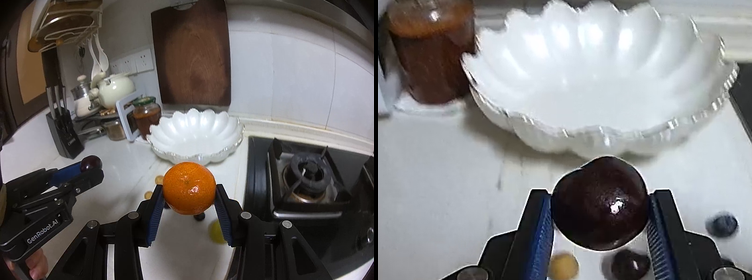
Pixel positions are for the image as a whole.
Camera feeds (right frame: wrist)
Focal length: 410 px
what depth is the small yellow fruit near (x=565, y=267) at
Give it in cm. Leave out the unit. 26.9
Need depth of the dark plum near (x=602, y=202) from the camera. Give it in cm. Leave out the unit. 11.2
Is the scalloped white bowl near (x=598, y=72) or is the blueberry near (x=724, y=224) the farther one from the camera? scalloped white bowl
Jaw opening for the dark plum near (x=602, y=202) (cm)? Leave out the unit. 2.9
